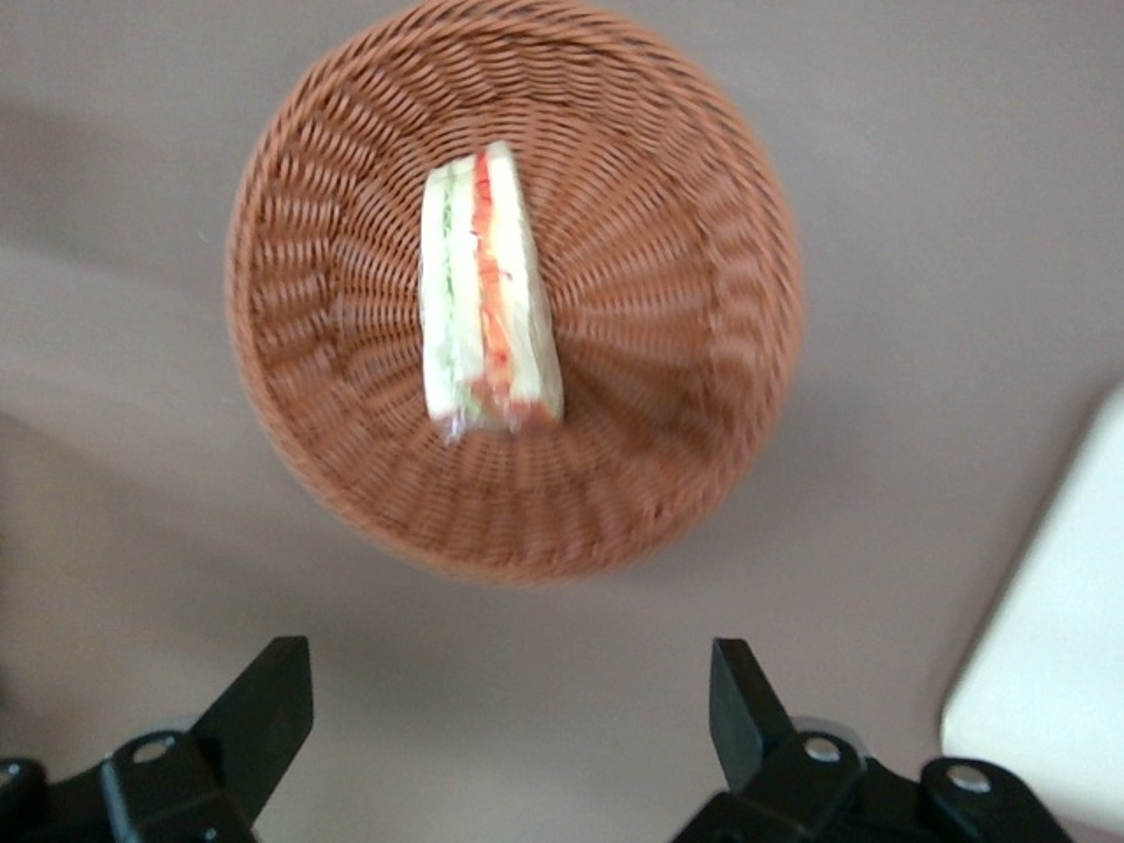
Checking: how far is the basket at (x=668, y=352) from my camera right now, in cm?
38.3 centimetres
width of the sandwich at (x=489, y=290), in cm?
5.6 centimetres
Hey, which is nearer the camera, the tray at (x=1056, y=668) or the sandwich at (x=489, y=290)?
The sandwich
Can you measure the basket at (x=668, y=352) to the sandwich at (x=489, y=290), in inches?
4.9 inches
